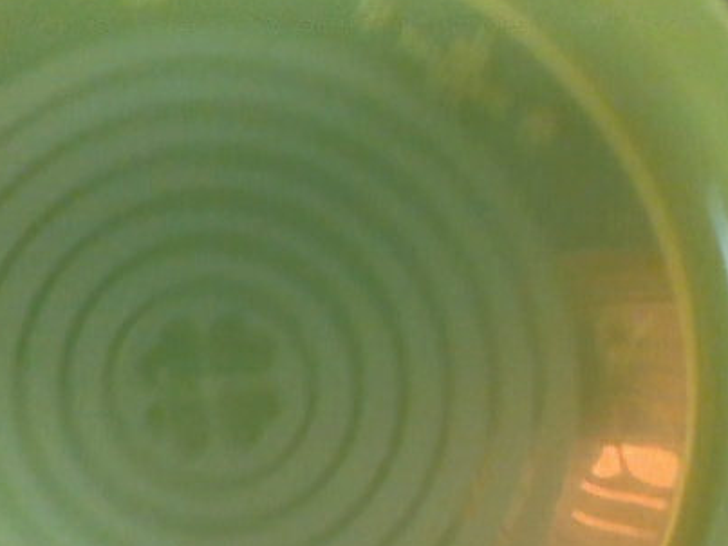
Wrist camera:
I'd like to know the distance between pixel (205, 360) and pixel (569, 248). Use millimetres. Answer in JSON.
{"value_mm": 58}
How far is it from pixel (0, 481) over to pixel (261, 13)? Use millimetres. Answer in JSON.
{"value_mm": 82}
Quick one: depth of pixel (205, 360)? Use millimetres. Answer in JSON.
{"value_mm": 167}
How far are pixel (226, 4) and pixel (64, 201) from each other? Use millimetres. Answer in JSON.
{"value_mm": 39}
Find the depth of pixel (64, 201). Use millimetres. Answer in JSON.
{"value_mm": 168}
